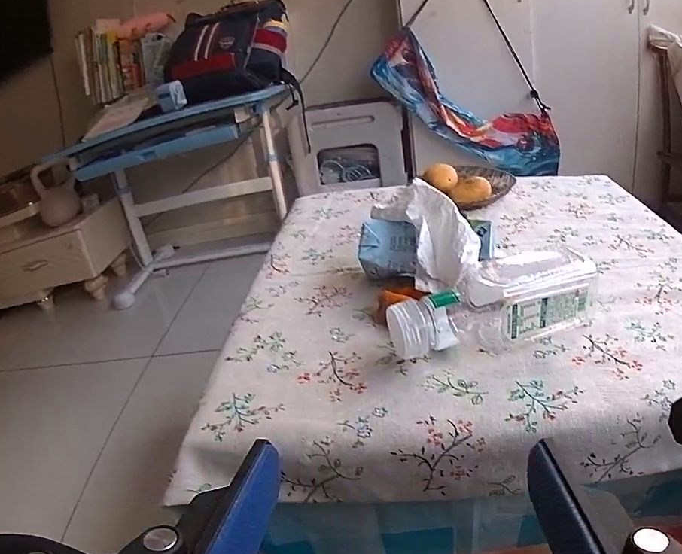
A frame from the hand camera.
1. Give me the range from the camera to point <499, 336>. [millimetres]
The camera is 319 millimetres from point <499, 336>.
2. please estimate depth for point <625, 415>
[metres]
Point <625, 415> sits about 0.243 metres away.
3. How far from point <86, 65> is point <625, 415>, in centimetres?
~179.1 centimetres
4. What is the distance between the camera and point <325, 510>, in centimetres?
Point <325, 510> sits about 29.5 centimetres away.
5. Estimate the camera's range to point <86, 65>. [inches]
53.6 inches or so.
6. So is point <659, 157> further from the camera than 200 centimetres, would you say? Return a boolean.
False
